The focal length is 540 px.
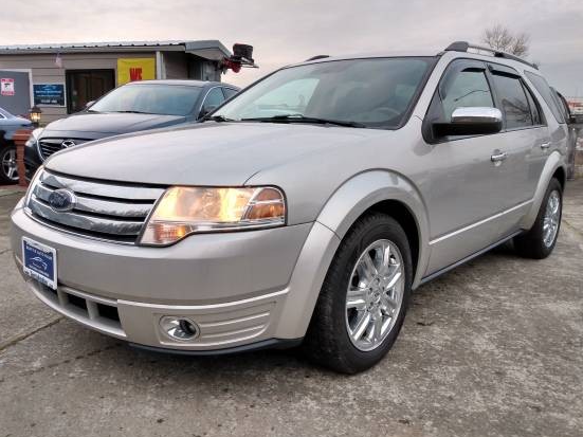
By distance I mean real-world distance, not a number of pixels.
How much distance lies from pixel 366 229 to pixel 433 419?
85cm

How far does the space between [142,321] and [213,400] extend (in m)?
0.52

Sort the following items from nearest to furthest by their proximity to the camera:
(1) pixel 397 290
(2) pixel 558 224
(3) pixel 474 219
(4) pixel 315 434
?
(4) pixel 315 434 → (1) pixel 397 290 → (3) pixel 474 219 → (2) pixel 558 224

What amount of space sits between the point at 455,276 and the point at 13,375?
10.1 ft

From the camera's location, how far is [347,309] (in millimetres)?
2485

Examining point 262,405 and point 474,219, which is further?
point 474,219

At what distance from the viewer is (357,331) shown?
2.55 m

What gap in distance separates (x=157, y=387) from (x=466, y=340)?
1.70 metres

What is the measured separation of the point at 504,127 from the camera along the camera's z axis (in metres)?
3.72

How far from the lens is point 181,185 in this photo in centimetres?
207

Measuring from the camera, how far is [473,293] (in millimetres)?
3796

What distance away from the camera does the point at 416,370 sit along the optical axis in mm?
2651

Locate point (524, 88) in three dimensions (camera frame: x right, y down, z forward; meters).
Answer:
(1.87, -1.05, 4.34)

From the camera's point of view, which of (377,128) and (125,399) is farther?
(377,128)

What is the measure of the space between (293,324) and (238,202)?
0.57 m

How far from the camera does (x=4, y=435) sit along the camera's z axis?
2.07m

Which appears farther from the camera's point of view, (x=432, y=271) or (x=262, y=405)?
(x=432, y=271)

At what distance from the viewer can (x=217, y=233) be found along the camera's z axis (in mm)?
2027

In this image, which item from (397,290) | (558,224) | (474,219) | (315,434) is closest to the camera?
(315,434)

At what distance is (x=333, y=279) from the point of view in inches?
91.0

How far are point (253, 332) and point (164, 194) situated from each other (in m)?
0.66

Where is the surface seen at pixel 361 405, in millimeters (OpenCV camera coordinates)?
(302, 809, 2328)

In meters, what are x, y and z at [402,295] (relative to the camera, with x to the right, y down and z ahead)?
(0.58, 0.40, 2.79)
